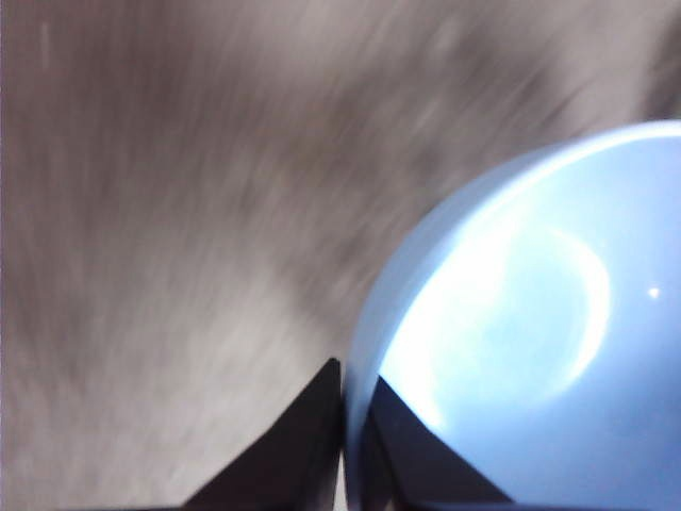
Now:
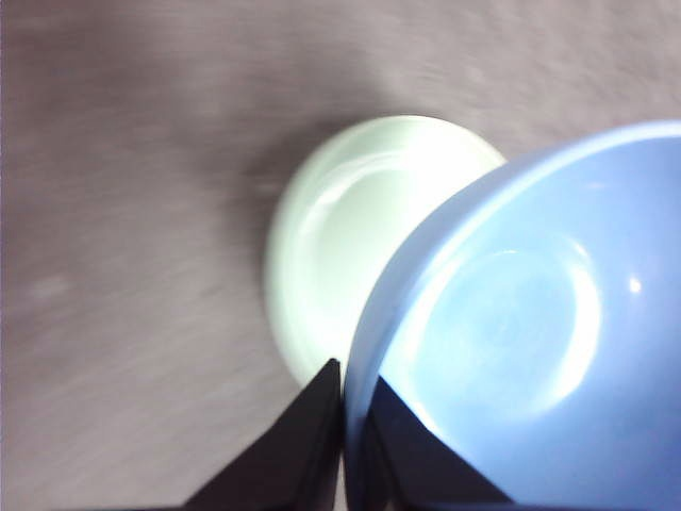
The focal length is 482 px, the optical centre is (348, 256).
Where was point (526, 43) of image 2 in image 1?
out of view
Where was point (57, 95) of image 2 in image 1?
out of view
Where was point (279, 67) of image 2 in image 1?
out of view
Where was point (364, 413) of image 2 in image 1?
on the gripper
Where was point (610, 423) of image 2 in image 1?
out of view
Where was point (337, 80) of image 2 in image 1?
out of view
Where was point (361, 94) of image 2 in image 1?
out of view
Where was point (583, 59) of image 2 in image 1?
out of view
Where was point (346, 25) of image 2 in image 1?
out of view
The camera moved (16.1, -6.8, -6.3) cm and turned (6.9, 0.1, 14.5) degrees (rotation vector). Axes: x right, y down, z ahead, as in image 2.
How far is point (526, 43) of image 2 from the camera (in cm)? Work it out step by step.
Match in image 1: out of view, so can't triangulate
Depth ≈ 39.3 cm
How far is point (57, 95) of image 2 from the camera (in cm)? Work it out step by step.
Match in image 1: out of view, so can't triangulate
Depth ≈ 25.5 cm
